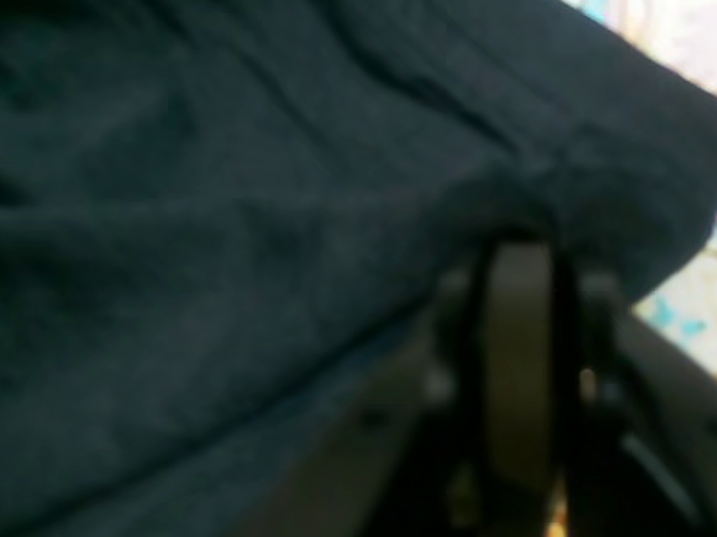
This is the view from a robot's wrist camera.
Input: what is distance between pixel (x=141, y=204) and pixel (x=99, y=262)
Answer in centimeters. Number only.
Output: 1.4
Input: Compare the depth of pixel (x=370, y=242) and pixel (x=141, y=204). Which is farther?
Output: pixel (x=141, y=204)
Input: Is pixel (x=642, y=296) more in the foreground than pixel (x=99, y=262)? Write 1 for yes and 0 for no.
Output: 1
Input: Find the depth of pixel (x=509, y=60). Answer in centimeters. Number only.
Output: 13.4
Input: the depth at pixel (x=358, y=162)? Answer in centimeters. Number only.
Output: 14.7
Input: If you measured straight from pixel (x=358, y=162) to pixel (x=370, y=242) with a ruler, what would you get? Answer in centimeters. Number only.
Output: 1.5
